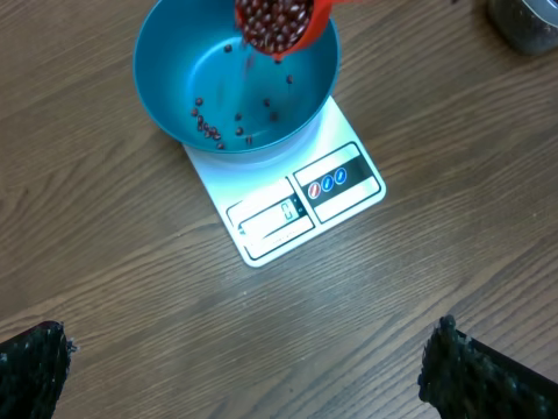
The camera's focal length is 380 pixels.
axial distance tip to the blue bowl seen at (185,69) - 313 millimeters.
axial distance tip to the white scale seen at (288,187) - 262 millimeters.
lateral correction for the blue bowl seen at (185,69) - Left.
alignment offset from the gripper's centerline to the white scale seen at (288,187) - Right 35 millimeters / down 67 millimeters.
